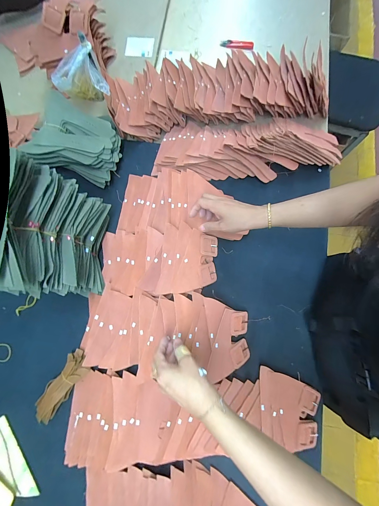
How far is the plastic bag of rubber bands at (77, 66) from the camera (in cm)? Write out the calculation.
Opposite edges: (79, 31), (107, 95)
Physical size ≈ 15.5 cm
Apparent size = sqrt((107 - 79)^2 + (95 - 31)^2) = 70 px
Focal length ≈ 230 px
Depth = focal length * physical size / apparent size = 230 * 15.5 / 70 = 50.9 cm
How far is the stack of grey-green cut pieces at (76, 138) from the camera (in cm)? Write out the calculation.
Opposite edges: (41, 124), (118, 163)
Physical size ≈ 20.7 cm
Apparent size = sqrt((118 - 41)^2 + (163 - 124)^2) = 86 px
Depth = focal length * physical size / apparent size = 230 * 20.7 / 86 = 55.4 cm
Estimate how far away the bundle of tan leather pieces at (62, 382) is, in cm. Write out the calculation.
Opposite edges: (84, 355), (36, 417)
Physical size ≈ 16.6 cm
Apparent size = sqrt((84 - 36)^2 + (417 - 355)^2) = 78 px
Depth = focal length * physical size / apparent size = 230 * 16.6 / 78 = 48.9 cm
